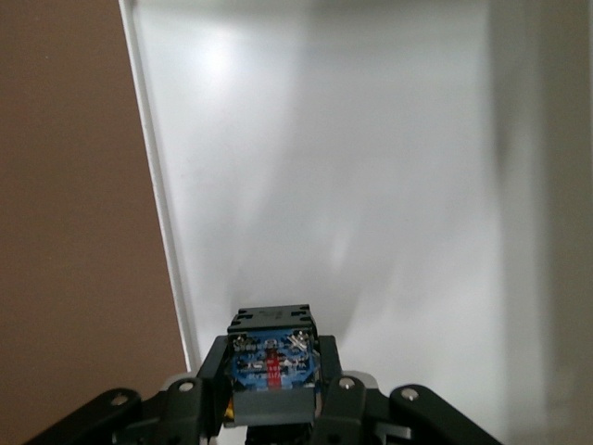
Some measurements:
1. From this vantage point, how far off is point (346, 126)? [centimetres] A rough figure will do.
I'd estimate 17 cm.
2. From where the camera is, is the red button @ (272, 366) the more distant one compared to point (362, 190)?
nope
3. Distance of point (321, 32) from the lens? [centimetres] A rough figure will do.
The camera is 16 cm from point (321, 32).
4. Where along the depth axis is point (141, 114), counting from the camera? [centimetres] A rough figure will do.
Estimated at 15 cm.
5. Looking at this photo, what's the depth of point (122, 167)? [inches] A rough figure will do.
Roughly 12 in.
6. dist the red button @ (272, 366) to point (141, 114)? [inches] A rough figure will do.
The distance is about 5 in.
